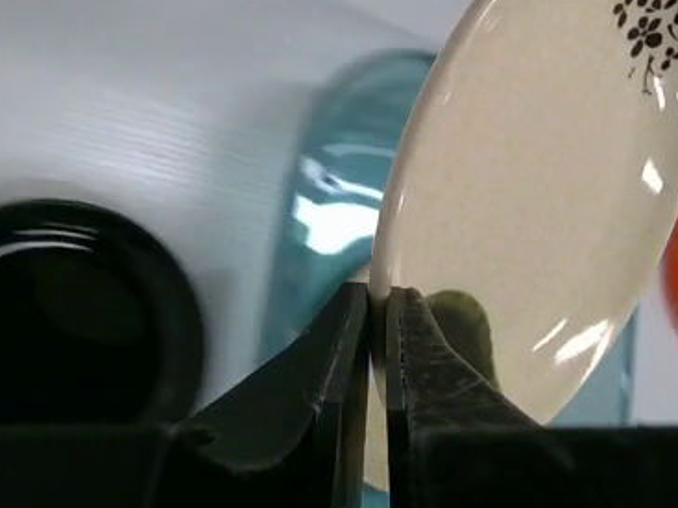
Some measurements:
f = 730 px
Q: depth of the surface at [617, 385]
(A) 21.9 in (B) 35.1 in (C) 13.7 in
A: A
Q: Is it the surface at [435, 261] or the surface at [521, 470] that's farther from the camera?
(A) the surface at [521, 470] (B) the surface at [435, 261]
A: B
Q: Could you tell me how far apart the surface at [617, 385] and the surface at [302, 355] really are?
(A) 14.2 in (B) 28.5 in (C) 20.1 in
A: C
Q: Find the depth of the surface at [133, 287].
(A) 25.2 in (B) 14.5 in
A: B
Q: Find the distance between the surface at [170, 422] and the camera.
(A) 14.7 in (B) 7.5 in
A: A
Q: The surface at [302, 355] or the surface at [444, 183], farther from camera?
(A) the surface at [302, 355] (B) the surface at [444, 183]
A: B
